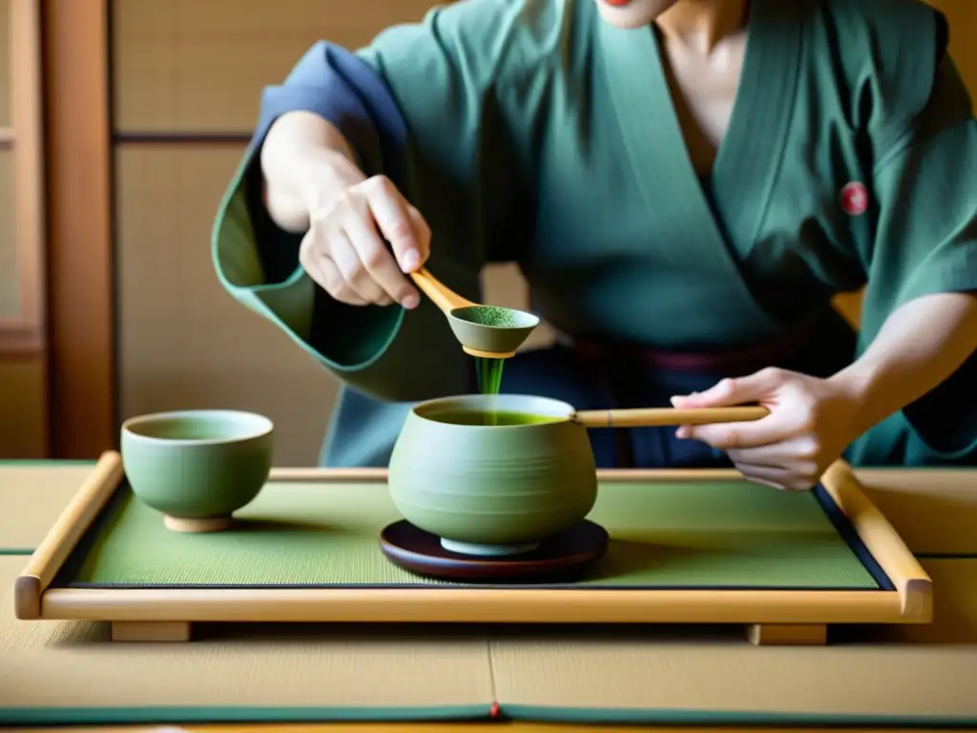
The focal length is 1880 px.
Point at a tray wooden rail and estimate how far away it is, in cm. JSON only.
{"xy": [480, 602], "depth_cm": 112.9}
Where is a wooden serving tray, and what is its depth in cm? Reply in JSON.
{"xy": [350, 575], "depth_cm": 118.2}
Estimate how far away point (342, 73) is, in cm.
160.9
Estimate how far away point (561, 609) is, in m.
1.128
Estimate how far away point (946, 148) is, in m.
1.570
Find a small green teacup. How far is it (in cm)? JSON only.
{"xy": [197, 464], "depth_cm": 123.8}
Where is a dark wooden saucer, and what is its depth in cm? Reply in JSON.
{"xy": [495, 567], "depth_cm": 116.3}
